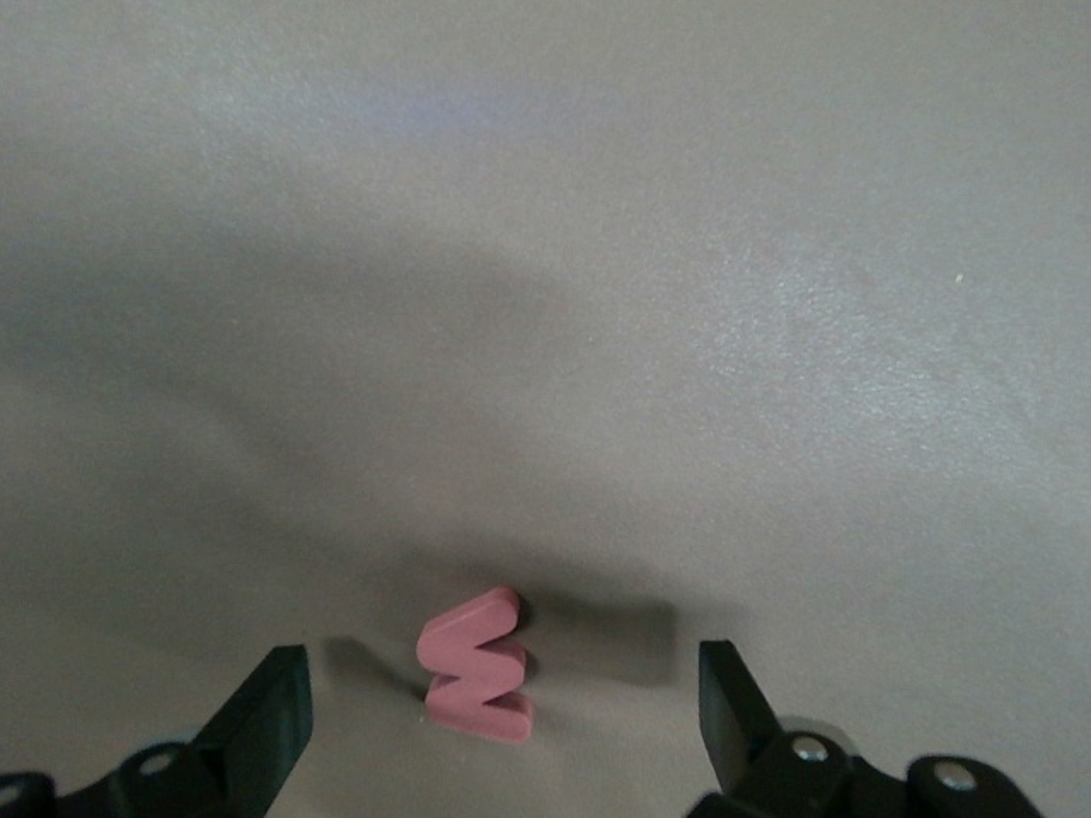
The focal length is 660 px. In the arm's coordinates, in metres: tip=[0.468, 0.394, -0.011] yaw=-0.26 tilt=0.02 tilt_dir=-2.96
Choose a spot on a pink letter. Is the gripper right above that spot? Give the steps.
Pink letter: pixel (474, 662)
Going straight down, the gripper lands at: (505, 651)
Gap right in the picture ≈ -0.006 m
Gap up in the picture ≈ 0.005 m
Picture right, in the arm's axes = (cos(yaw), sin(yaw)) = (cos(-0.26), sin(-0.26)) = (0.966, -0.257)
Picture up, in the arm's axes = (-sin(yaw), cos(yaw)) = (0.257, 0.966)
Move = gap right × picture right + gap up × picture up = -0.006 × (0.966, -0.257) + 0.005 × (0.257, 0.966) = (-0.005, 0.006) m
New position = tip + move = (0.468, 0.394) + (-0.005, 0.006) = (0.463, 0.400) m
Distance to move = √((-0.005)² + 0.006²) = 0.008 m
Lined up (within 0.02 m)? 0.008 < 0.02, so yes
